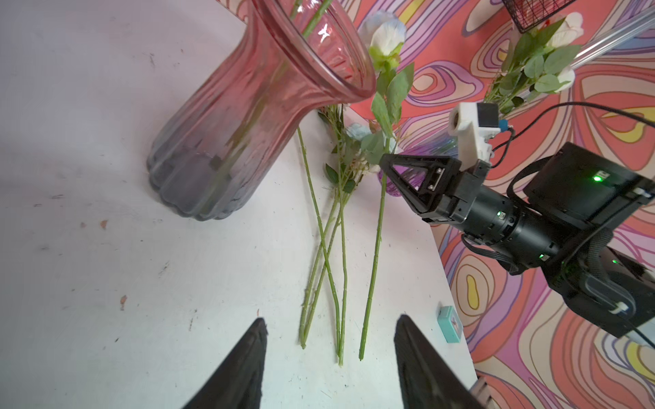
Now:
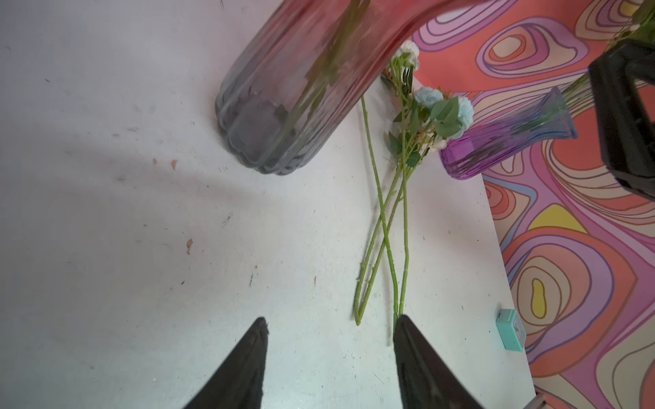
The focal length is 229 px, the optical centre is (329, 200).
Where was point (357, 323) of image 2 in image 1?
[303, 346]
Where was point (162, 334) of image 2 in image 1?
[95, 395]
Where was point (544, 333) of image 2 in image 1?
[480, 321]
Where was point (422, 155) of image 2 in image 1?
[357, 182]
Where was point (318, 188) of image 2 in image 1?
[258, 225]
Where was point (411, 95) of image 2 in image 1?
[344, 130]
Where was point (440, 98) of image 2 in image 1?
[368, 132]
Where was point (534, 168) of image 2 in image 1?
hidden
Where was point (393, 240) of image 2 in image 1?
[334, 262]
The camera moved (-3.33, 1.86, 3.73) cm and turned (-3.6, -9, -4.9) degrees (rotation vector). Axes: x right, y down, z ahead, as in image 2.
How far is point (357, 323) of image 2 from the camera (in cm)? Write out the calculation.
In image 1: (303, 346)
Lens distortion: small, but non-square pixels can throw off triangulation
Estimated depth ≈ 25.3 cm
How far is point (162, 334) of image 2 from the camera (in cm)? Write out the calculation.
In image 1: (95, 395)
Lens distortion: small, but non-square pixels can throw off triangulation
Estimated depth ≈ 15.5 cm
